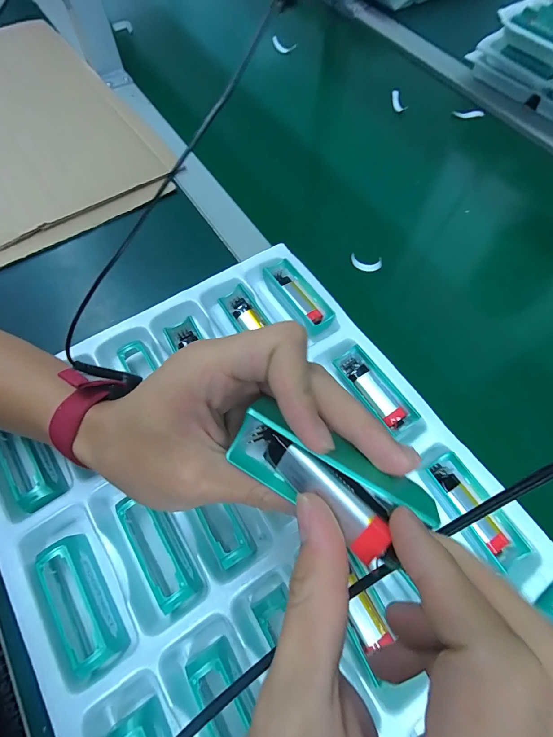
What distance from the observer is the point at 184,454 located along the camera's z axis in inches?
5.62

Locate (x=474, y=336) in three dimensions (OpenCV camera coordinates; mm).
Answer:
(570, -93, 1024)

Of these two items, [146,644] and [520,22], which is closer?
[146,644]

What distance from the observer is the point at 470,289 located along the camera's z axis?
0.963 metres

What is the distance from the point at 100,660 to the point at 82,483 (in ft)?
0.363

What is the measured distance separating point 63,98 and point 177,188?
11.95 inches

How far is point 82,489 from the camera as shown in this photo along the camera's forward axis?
0.255m

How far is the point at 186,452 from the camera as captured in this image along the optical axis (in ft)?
0.470

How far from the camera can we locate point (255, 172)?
94.9 cm

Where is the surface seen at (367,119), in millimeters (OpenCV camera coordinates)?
(179, -492, 700)

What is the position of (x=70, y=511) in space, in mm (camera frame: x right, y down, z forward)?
(-148, 103, 255)

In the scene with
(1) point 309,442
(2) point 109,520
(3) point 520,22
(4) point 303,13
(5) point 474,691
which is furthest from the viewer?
(4) point 303,13

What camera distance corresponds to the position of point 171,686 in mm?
218

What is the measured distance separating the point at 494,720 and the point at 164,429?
0.122 meters

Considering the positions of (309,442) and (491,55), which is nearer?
(309,442)

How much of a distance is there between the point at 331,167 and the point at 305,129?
0.352 feet

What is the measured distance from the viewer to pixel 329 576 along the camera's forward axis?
110 millimetres

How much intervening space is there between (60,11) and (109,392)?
792 mm

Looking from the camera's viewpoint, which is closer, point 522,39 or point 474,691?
point 474,691

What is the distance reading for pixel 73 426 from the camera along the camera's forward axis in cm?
17.6

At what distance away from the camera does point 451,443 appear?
0.921ft

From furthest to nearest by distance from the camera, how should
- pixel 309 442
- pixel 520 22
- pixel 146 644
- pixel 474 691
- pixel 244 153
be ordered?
pixel 244 153 → pixel 520 22 → pixel 146 644 → pixel 309 442 → pixel 474 691

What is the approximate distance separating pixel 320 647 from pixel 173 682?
0.592 ft
